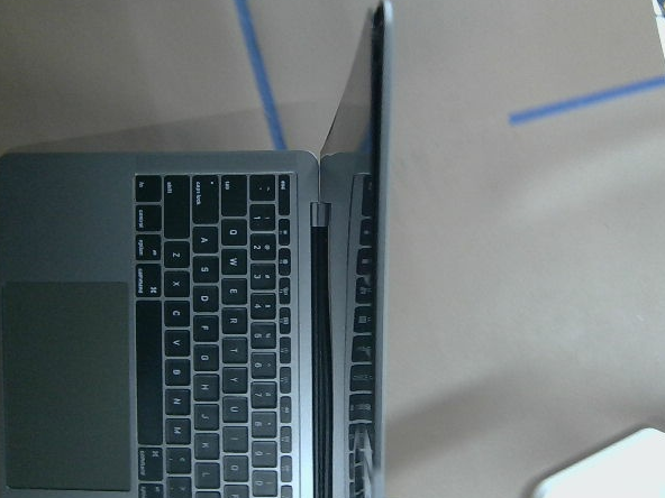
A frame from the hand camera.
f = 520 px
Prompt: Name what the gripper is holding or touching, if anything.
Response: Nothing visible; no gripper in view

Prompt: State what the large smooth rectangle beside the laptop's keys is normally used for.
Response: Moving the cursor and clicking

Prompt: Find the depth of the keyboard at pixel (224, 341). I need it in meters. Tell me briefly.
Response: From the lens, the keyboard at pixel (224, 341) is about 0.363 m away.

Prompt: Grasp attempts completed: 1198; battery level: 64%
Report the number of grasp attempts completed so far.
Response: 1198 grasp attempts have been completed so far.

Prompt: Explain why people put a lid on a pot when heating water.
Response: A lid traps heat and steam, so the water boils faster.

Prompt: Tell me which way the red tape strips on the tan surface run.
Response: The tape strips on the tan surface are blue, not red, and they run in different directions.

